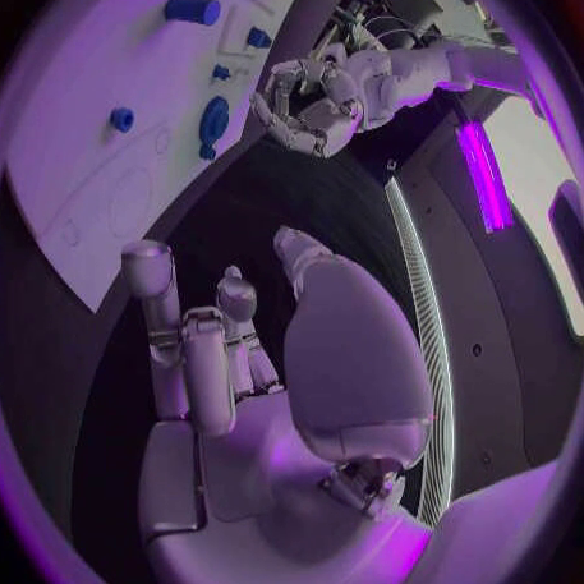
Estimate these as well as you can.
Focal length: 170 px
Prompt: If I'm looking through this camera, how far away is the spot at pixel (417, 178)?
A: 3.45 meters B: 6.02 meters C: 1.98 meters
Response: C

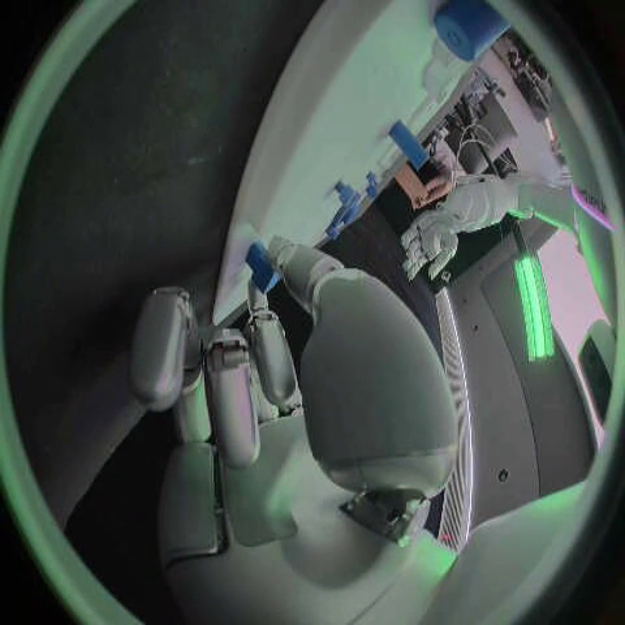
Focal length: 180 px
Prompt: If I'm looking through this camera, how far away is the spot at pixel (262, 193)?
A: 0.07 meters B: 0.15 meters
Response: A

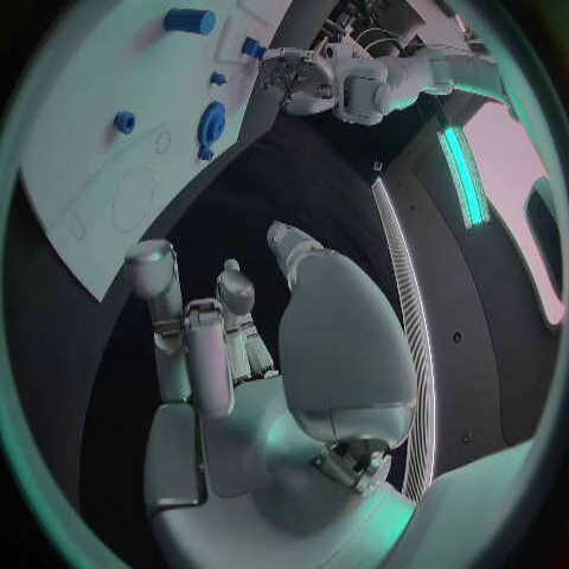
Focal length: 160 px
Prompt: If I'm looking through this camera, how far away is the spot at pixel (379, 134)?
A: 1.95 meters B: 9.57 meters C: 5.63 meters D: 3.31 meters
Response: A

